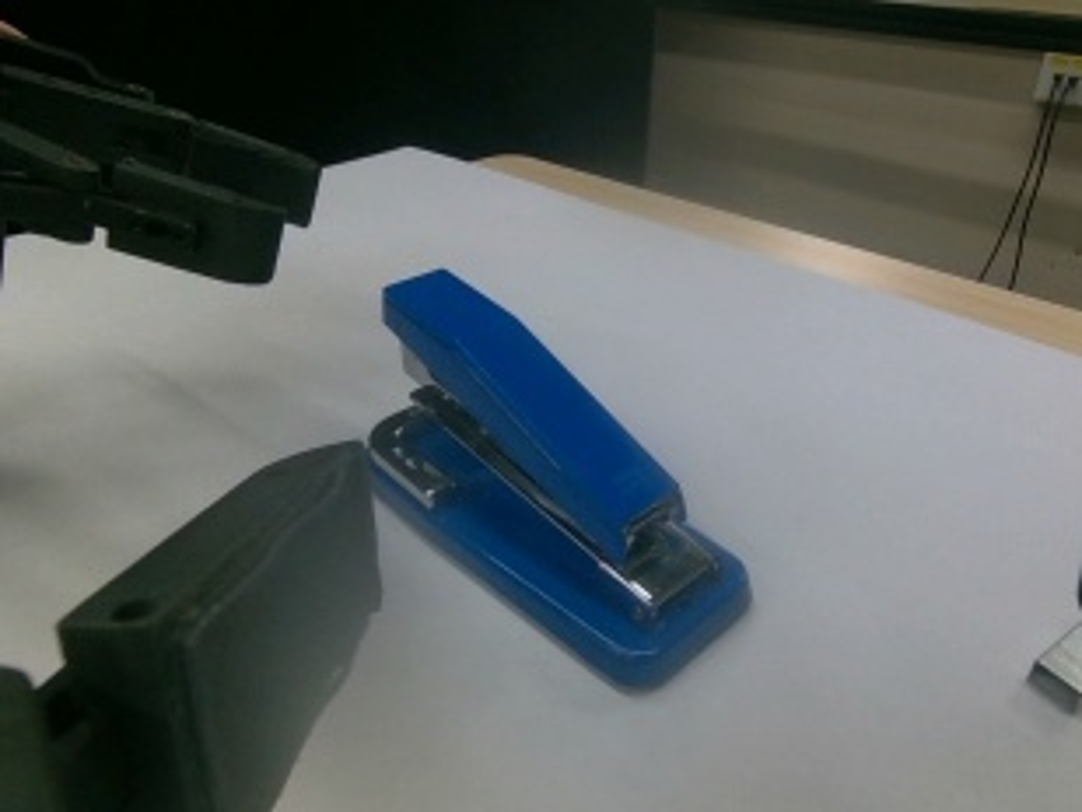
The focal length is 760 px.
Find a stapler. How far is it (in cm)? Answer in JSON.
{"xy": [516, 470], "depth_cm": 21.7}
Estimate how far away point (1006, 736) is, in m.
0.179
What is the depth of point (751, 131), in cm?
152.8
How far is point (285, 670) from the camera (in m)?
0.069
